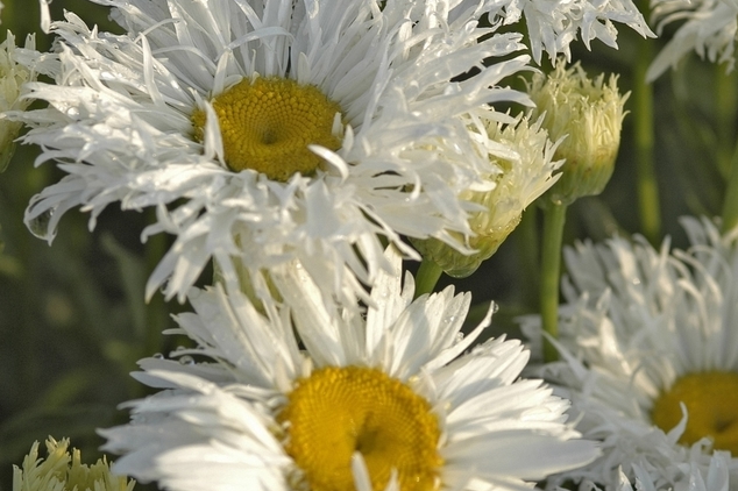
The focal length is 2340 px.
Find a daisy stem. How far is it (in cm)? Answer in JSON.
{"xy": [646, 146], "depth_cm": 53.5}
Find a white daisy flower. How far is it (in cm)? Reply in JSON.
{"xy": [270, 106], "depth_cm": 43.8}
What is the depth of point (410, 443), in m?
0.405
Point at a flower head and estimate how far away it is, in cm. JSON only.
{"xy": [353, 457], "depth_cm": 39.4}
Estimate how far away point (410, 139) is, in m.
0.410
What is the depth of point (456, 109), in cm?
41.6
